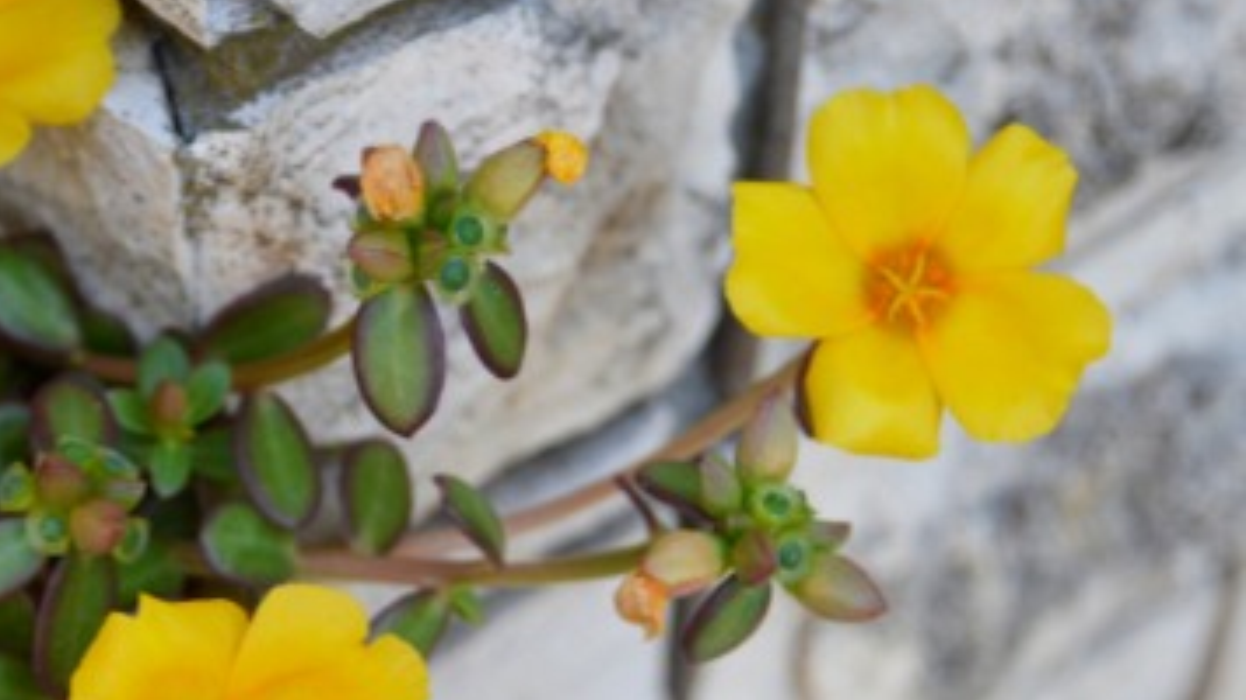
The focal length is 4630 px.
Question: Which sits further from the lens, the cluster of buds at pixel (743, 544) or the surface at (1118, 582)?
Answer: The surface at (1118, 582)

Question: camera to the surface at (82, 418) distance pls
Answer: 13.5 inches

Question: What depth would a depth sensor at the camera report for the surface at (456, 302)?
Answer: 12.8 inches

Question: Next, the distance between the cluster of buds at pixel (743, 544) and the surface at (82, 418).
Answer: 2.0 inches

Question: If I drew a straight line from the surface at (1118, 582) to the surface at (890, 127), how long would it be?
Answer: 5.3 inches

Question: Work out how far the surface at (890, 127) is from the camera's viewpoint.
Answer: 13.1 inches

